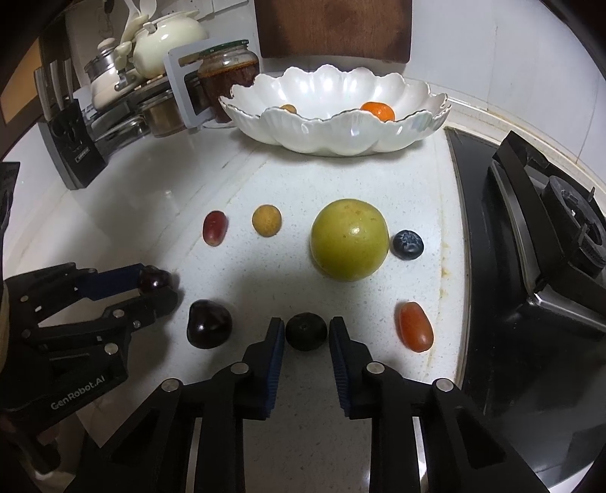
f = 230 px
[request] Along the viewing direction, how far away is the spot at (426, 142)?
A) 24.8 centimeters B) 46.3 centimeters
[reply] A
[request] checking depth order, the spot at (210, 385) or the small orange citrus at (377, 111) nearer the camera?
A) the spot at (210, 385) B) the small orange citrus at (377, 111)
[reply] A
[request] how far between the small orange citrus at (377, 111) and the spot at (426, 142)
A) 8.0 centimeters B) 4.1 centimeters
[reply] A
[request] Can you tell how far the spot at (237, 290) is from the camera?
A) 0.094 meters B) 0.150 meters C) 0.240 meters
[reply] B
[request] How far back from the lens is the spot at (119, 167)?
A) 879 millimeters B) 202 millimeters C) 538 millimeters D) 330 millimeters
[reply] D
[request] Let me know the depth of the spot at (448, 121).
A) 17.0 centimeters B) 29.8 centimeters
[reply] B
